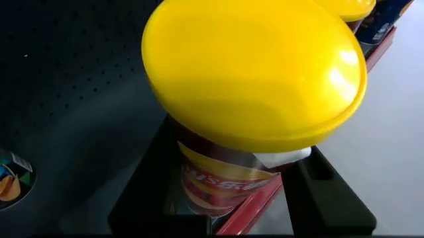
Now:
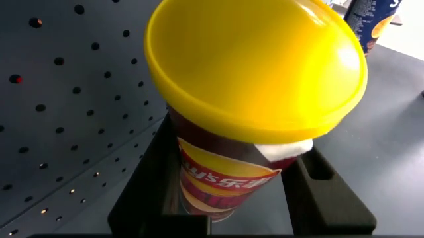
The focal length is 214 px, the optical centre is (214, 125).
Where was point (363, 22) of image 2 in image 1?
out of view
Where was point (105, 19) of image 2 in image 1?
out of view
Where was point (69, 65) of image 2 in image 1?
out of view
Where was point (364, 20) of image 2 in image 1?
out of view
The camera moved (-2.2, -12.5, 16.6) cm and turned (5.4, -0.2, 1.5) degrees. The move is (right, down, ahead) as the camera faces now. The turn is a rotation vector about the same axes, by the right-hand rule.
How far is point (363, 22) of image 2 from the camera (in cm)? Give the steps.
Match in image 1: out of view, so can't triangulate
Depth: about 32.7 cm
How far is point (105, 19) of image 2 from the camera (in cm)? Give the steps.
Match in image 1: out of view, so can't triangulate
Depth: about 15.6 cm
